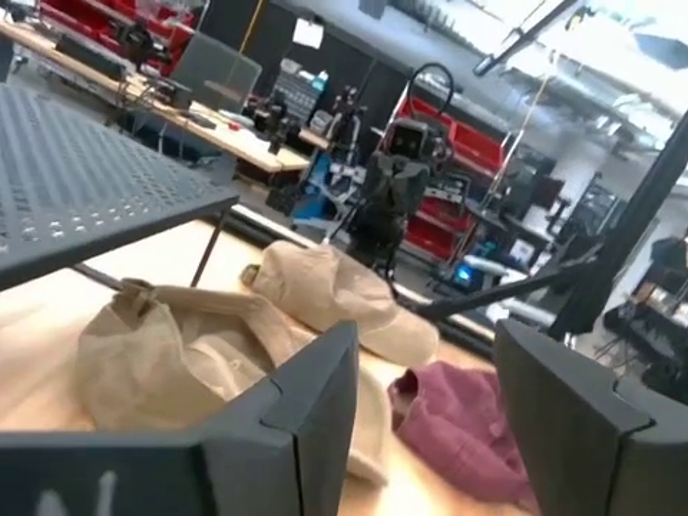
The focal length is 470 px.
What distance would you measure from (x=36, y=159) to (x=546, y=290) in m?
0.733

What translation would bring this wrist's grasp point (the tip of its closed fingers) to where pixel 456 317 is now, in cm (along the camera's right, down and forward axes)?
(19.8, 9.5, 77.1)

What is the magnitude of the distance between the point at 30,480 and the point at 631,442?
0.201 feet

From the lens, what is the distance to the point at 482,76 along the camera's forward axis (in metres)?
4.840

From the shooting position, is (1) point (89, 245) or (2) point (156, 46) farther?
(2) point (156, 46)

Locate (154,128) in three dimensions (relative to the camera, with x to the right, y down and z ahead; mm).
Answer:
(-1101, -760, 2832)

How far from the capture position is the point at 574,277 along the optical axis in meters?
0.745

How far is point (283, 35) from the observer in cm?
481.8

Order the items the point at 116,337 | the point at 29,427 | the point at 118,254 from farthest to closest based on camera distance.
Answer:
the point at 118,254 → the point at 116,337 → the point at 29,427

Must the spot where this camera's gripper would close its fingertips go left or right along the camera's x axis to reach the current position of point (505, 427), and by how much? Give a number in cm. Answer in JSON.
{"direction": "right", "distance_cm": 15.6}

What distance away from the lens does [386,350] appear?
0.612 m

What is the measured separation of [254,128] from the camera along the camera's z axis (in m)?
2.973

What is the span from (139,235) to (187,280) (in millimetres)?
281

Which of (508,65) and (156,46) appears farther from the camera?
(508,65)

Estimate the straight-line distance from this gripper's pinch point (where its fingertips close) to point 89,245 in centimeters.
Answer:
20.6

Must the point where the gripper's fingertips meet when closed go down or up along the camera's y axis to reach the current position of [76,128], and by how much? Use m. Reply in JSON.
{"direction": "up", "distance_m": 0.130}

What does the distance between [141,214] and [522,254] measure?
483.2cm

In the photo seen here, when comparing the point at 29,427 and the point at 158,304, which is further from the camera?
the point at 158,304

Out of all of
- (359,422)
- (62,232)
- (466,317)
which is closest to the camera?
(62,232)

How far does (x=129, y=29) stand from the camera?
2.739m

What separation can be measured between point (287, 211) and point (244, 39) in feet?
10.887

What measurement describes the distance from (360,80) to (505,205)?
80.25 inches

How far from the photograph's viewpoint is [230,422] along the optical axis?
6.3 cm

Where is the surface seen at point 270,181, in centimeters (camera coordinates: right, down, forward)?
(-34.3, -36.4, 225.6)

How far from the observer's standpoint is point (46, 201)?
0.263m

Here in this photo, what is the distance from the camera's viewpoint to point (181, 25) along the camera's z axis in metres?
4.749

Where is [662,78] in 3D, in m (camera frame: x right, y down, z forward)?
(3.050, -1.725, 4.145)
